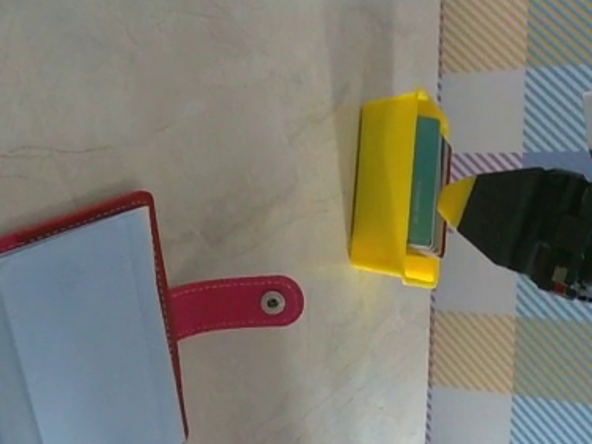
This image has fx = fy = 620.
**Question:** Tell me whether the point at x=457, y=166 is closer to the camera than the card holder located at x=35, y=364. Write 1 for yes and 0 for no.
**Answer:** 0

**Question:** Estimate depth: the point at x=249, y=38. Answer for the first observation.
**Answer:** 29.3 cm.

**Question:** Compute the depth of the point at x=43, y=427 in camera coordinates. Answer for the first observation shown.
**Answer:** About 17.3 cm.

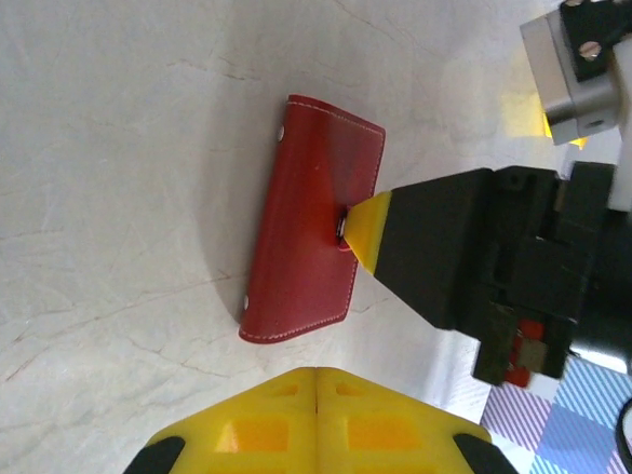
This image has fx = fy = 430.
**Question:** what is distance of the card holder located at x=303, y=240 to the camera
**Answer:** Its depth is about 18.9 cm.

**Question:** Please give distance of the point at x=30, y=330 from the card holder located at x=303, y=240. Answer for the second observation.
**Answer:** Straight line: 10.5 cm.

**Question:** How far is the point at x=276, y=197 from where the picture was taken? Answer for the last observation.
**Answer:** About 17.7 cm from the camera.

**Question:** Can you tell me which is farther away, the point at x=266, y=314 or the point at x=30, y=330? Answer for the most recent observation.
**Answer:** The point at x=266, y=314 is further.

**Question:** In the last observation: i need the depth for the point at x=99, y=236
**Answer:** That's 13.3 cm.

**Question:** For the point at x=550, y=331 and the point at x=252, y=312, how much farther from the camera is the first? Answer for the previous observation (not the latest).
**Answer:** By about 41.3 cm.

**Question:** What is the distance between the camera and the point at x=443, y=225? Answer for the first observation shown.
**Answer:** It's about 45.6 cm away.

